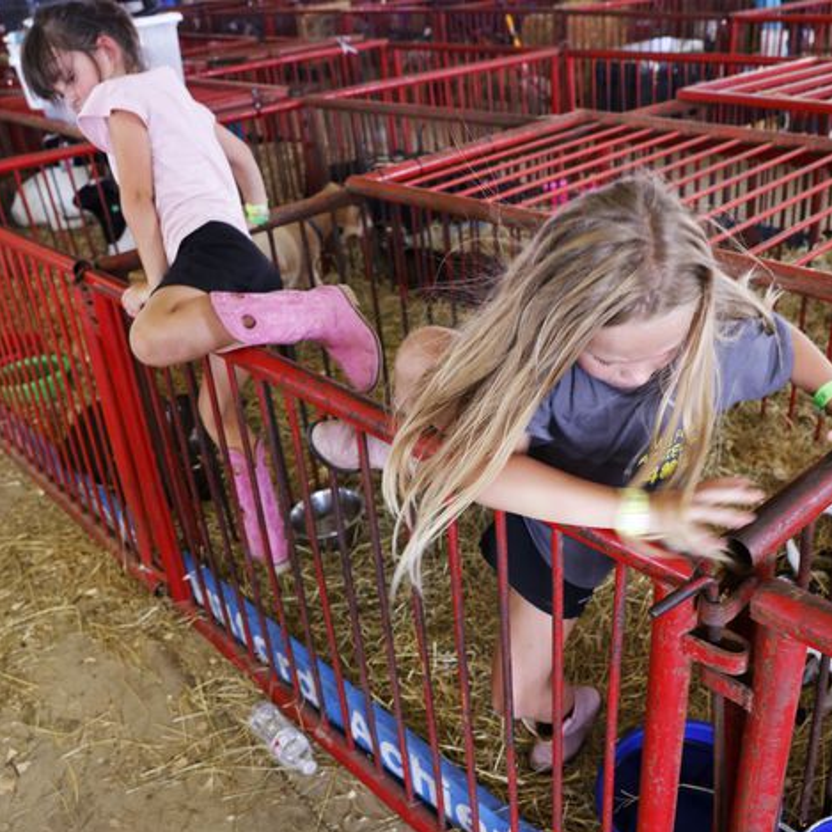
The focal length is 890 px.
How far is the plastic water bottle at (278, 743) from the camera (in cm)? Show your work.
Opposite edges: (252, 706), (314, 774)
Actual size ≈ 27.3 cm
Size in the image = √((314 − 252)² + (774 − 706)²) = 92 px
Distance = focal length × actual size ÷ size in the image = 890 × 27.3 ÷ 92 = 264.1 cm
